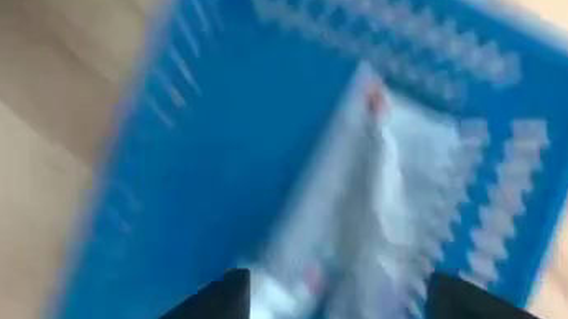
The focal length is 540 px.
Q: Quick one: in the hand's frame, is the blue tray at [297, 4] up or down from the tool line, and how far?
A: up: 54 millimeters
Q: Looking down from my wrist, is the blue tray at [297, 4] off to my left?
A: yep
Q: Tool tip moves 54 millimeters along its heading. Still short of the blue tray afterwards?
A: yep
